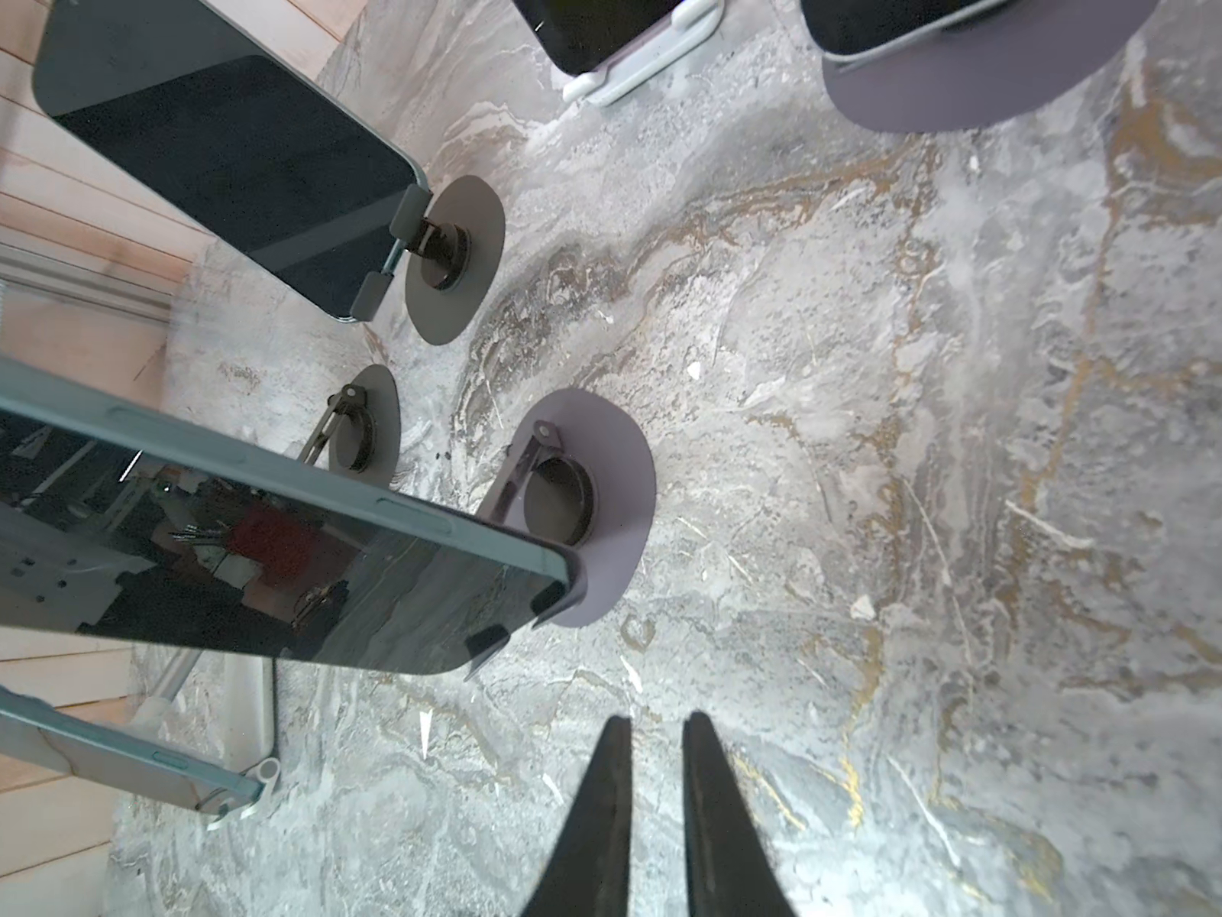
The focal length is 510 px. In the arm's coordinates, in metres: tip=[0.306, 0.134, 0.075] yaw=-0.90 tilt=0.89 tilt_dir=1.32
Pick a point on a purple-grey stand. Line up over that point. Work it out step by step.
Purple-grey stand: at (616, 476)
Going straight down, the gripper lands at: (782, 679)
Gap right in the picture ≈ -0.060 m
Gap up in the picture ≈ 0.059 m
Picture right, in the arm's axes = (cos(yaw), sin(yaw)) = (cos(-0.90), sin(-0.90)) = (0.622, -0.783)
Picture up, in the arm's axes = (-sin(yaw), cos(yaw)) = (0.783, 0.622)
Move = gap right * picture right + gap up * picture up = -0.060 * (0.622, -0.783) + 0.059 * (0.783, 0.622) = (0.009, 0.084) m
New position = tip + move = (0.306, 0.134) + (0.009, 0.084) = (0.315, 0.218) m
Distance to move = sqrt(0.009^2 + 0.084^2) = 0.084 m
Already lined up (within 0.02 m)? 0.084 >= 0.02, so no
